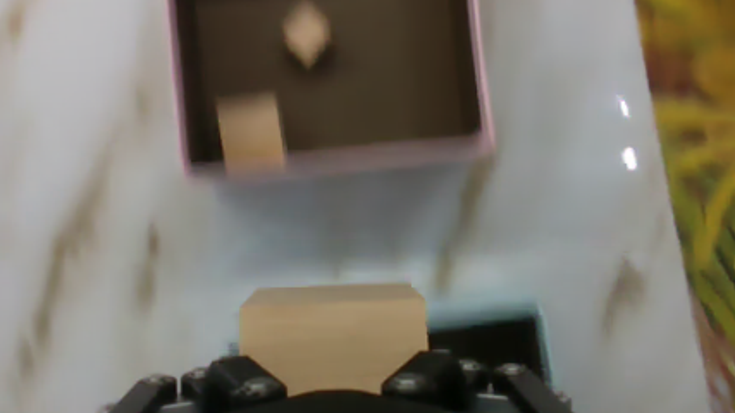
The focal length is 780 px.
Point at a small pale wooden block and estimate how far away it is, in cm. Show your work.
Pixel: (252, 141)
Opposite edges: (221, 135), (281, 129)
Size in pixels = sqrt((281 - 221)**2 + (135 - 129)**2) = 60 px
Physical size ~ 3.0 cm
Depth = focal length * physical size / size in pixels = 780 * 3.0 / 60 = 39.0 cm
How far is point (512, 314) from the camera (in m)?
0.36
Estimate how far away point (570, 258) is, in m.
0.42
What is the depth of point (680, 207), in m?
0.42
